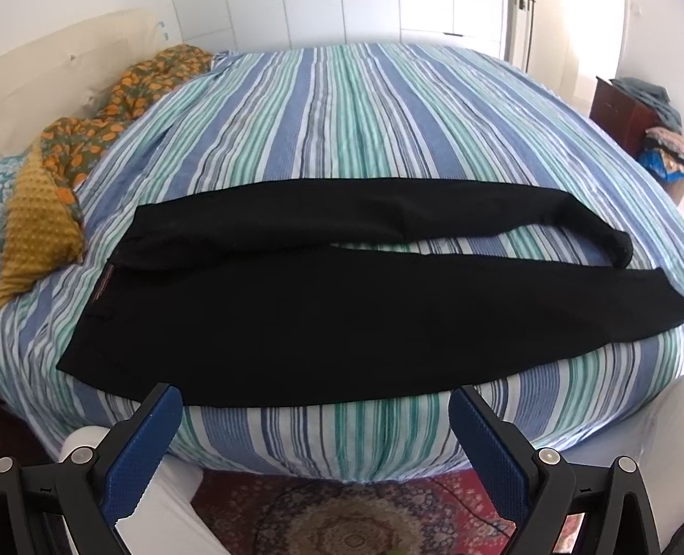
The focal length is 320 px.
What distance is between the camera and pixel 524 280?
363mm

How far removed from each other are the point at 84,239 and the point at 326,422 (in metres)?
0.529

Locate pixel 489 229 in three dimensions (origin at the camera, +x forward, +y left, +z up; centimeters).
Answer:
(43.0, -21.4, 7.1)

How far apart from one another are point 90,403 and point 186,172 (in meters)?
0.479

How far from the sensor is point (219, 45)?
5.935ft

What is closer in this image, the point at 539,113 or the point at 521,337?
the point at 521,337

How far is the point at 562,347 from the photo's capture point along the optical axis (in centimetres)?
28.3

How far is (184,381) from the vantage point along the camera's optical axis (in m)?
0.289

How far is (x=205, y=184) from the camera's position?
551mm

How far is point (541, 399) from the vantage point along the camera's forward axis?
0.270 metres

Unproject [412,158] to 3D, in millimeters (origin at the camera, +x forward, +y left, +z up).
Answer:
(573, -137, 226)

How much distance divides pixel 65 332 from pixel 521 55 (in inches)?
125.33

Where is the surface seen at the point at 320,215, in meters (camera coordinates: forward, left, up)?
(0.455, 0.030, 0.088)

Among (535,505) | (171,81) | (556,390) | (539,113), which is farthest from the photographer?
(171,81)

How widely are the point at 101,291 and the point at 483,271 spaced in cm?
53.1

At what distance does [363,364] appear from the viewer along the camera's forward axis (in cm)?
30.1

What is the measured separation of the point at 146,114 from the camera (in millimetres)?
714

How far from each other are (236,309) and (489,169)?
20.03 inches

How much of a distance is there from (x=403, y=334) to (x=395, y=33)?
2370mm

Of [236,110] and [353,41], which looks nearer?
[236,110]

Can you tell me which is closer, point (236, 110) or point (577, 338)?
point (577, 338)

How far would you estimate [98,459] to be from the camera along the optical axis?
0.054 metres

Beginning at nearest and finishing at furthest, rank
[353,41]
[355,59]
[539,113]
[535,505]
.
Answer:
[535,505]
[539,113]
[355,59]
[353,41]
